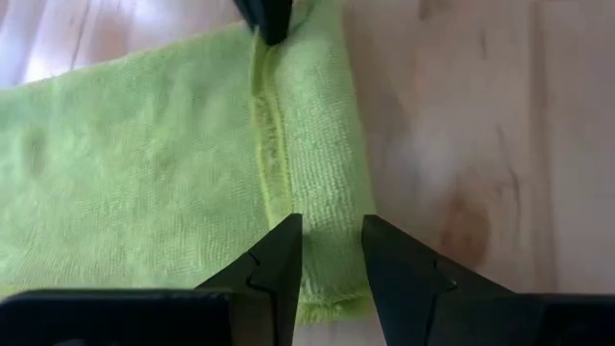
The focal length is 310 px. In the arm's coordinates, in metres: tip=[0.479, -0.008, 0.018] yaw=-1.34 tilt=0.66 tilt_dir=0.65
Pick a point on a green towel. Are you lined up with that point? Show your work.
Green towel: pixel (190, 139)
Going straight down, the gripper lands at: (338, 230)
Offset right in the image ≈ -0.073 m
Offset up in the image ≈ 0.046 m
Image right, in the arm's axes = (cos(yaw), sin(yaw)) = (cos(-1.34), sin(-1.34)) = (0.229, -0.973)
Image up, in the arm's axes = (-sin(yaw), cos(yaw)) = (0.973, 0.229)
Move = offset right · image right + offset up · image up = -0.073 · (0.229, -0.973) + 0.046 · (0.973, 0.229) = (0.028, 0.082) m
Target = tip + move = (0.479, -0.008) + (0.028, 0.082) = (0.507, 0.074) m
Length of the move = √(0.028² + 0.082²) = 0.087 m
Lined up (within 0.02 m)? 0.087 ≥ 0.02, so no
